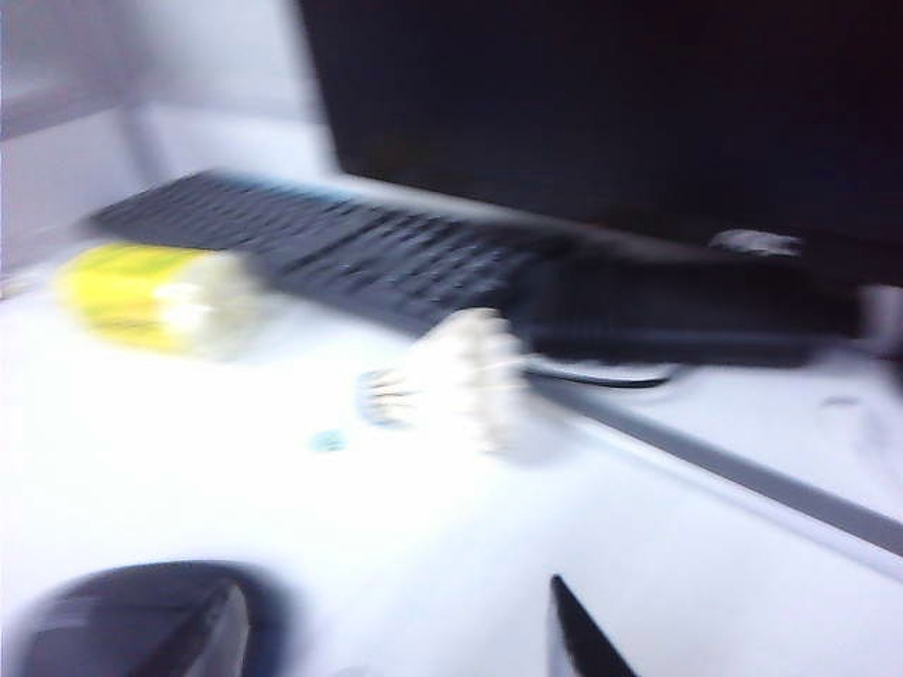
Query: Can you work out the 3D position of the mouse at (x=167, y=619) relative to the camera? Please use x right, y down, z forward and give the numbers in centimetres.
Result: [-9.8, 9.5, 21.6]
Query: How far is the badminton ball from the closed-fingertip point along each camera axis (x right, y down, z forward)? Report x, y, z in centimetres, measured from the fingertips.
Result: [0.8, -1.5, 18.5]
